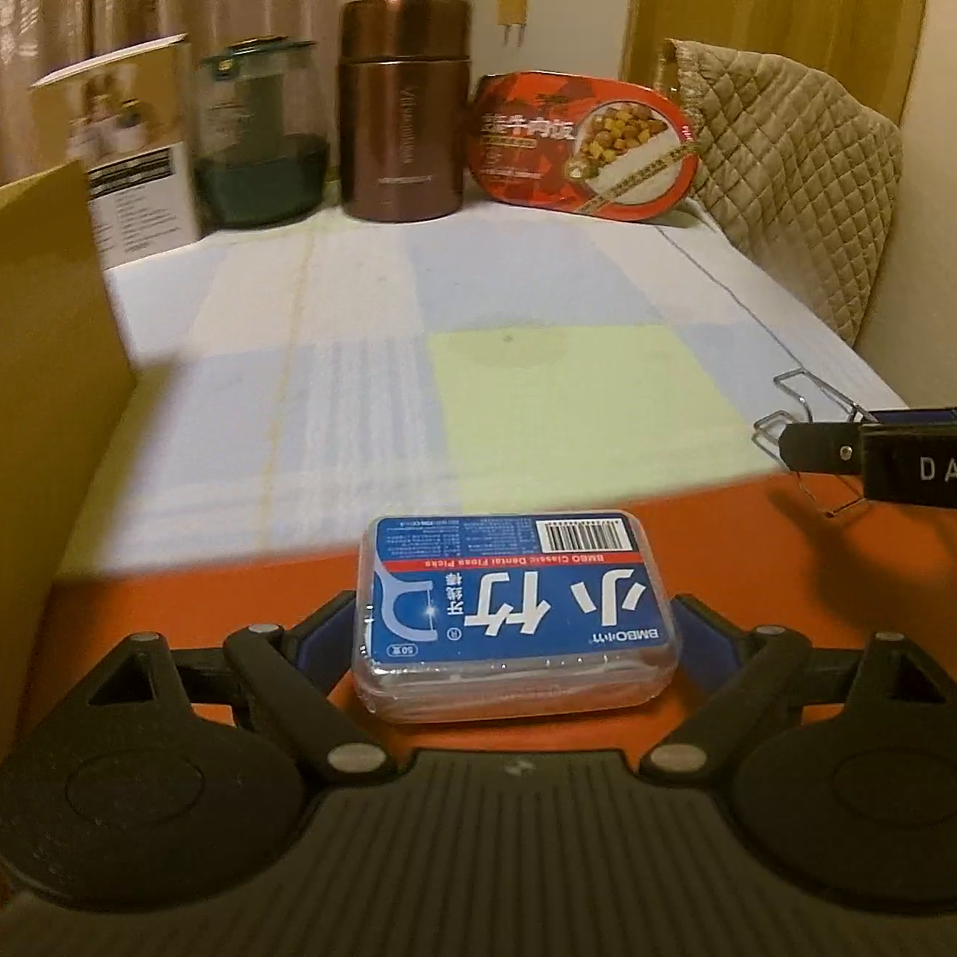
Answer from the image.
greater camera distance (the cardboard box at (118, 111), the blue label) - The cardboard box.
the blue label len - 7 centimetres.
